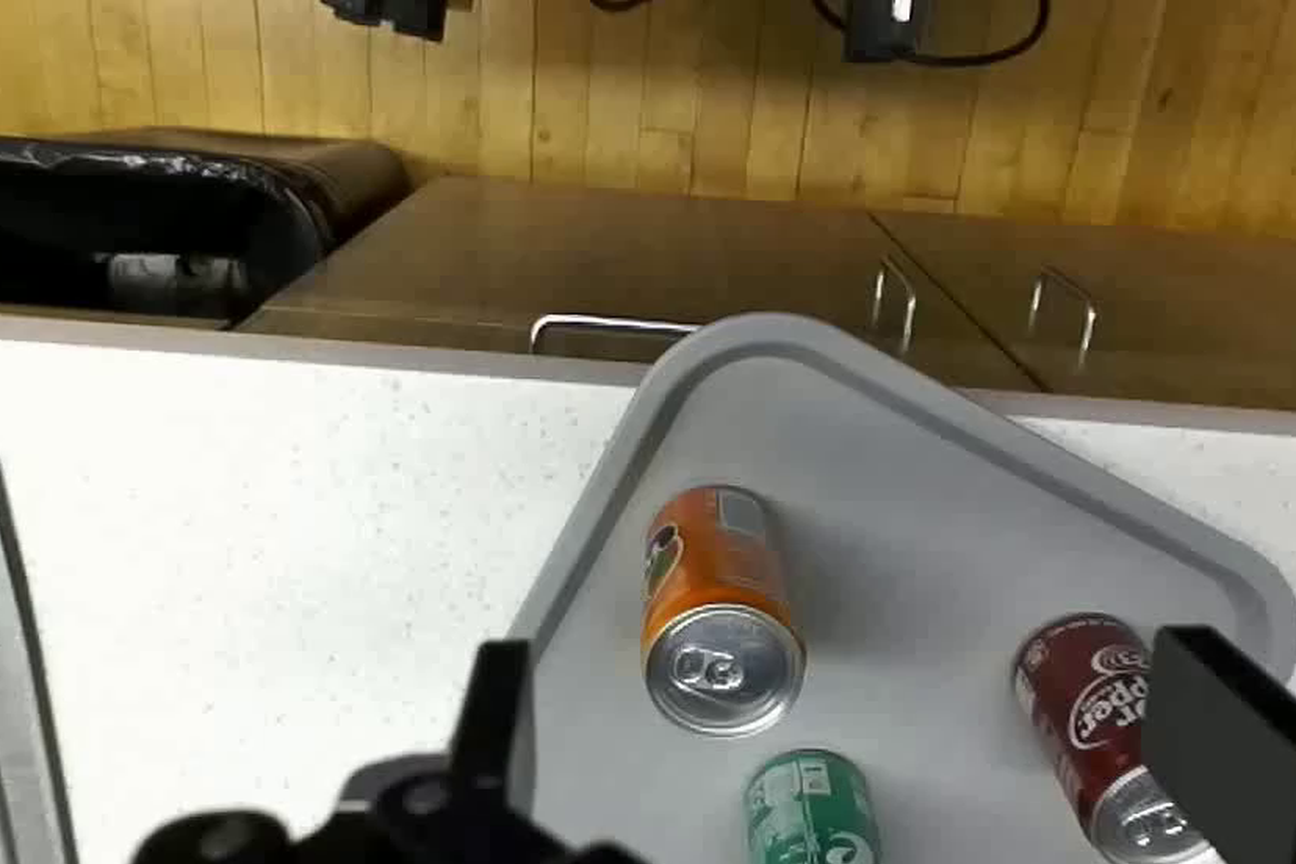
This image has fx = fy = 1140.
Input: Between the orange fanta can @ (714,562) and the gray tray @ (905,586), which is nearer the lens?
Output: orange fanta can
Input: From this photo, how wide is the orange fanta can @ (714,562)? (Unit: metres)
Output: 0.051
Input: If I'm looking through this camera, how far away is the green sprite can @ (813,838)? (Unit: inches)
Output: 18.3
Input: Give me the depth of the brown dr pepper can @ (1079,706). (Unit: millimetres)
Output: 439
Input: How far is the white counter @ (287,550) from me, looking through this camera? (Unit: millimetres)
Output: 493
